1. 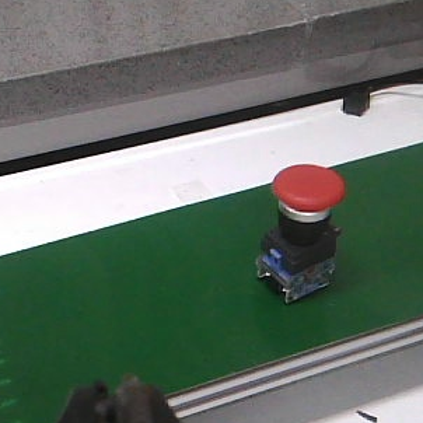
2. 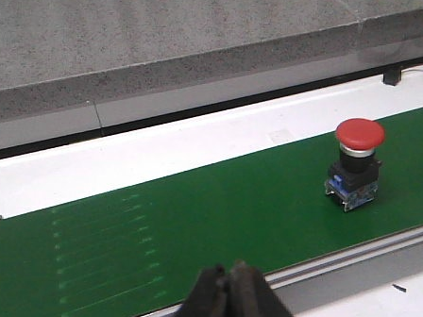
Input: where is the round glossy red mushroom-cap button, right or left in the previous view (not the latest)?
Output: right
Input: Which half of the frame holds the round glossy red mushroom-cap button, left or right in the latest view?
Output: right
